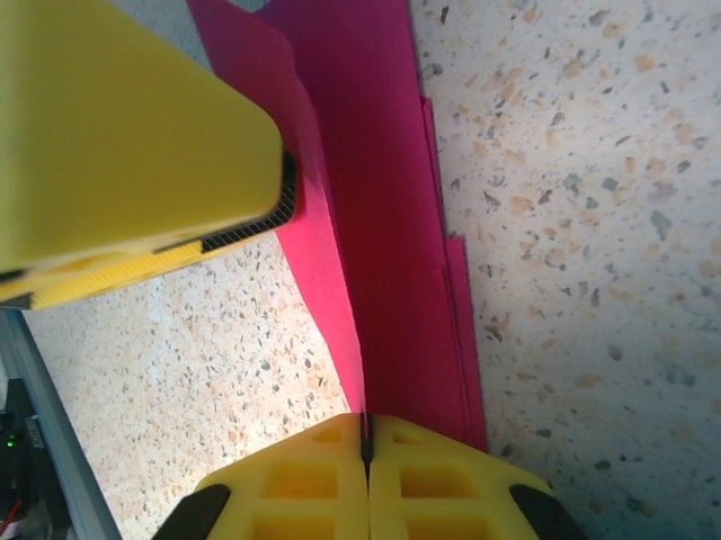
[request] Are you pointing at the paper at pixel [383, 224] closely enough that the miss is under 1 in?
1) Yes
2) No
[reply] 2
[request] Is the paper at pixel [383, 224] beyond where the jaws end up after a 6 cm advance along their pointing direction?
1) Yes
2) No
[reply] 2
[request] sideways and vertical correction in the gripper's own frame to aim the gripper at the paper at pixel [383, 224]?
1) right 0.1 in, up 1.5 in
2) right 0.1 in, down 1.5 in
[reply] 1
